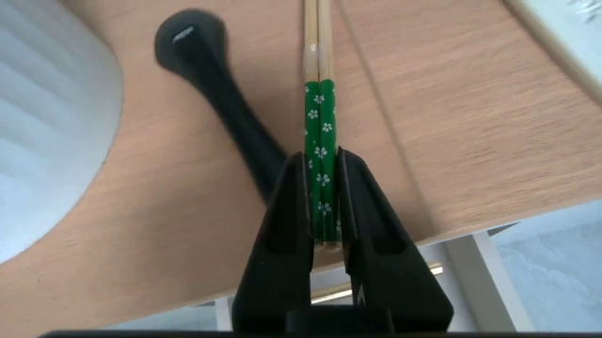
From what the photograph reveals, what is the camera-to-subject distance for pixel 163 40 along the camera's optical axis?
0.663ft

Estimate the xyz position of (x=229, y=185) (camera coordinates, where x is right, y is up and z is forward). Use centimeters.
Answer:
(-3.7, -0.9, 16.2)

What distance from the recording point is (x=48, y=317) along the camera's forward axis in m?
0.153

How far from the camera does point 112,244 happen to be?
16.2 centimetres

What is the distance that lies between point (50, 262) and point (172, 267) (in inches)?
2.86

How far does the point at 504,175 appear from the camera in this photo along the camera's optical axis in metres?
0.136

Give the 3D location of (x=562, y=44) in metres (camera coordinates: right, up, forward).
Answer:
(0.123, 0.058, 0.143)

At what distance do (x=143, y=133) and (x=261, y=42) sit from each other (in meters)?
0.094

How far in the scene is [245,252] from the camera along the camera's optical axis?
5.76 inches

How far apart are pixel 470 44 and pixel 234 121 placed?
0.442 ft

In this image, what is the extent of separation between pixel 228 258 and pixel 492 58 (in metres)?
0.168

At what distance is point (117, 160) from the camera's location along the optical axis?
18.3 centimetres

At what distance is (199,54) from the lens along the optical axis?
0.623 feet

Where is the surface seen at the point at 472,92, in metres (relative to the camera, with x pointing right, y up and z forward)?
(0.087, 0.038, 0.154)

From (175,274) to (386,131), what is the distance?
126 millimetres

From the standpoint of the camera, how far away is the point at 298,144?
16.5 cm

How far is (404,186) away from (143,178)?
0.142m

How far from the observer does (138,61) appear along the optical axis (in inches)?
8.25
